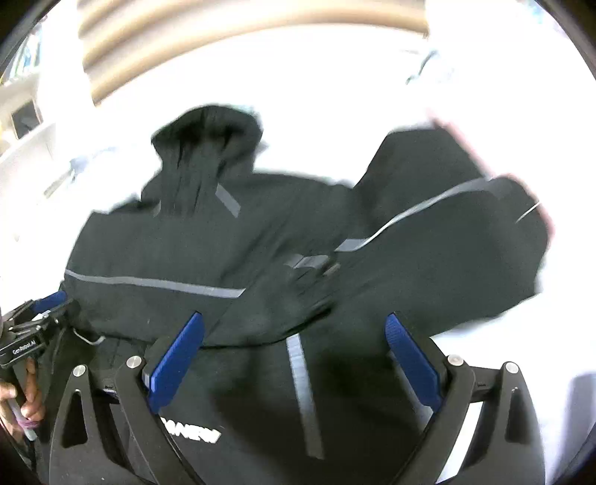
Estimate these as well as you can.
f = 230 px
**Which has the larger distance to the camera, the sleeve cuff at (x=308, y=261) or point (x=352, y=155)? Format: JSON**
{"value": "point (x=352, y=155)"}

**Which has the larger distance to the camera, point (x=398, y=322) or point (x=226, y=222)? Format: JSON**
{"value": "point (x=226, y=222)"}

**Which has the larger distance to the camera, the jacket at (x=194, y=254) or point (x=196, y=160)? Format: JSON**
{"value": "point (x=196, y=160)"}

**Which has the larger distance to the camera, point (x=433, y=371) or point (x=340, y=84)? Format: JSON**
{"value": "point (x=340, y=84)"}

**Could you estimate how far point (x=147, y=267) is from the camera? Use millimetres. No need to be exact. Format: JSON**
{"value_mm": 241}

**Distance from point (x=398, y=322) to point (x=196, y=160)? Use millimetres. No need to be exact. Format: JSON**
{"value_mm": 439}

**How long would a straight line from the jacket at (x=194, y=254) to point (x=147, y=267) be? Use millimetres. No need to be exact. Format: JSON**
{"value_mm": 71}

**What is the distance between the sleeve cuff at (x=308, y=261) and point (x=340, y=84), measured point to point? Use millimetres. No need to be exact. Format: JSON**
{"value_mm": 748}

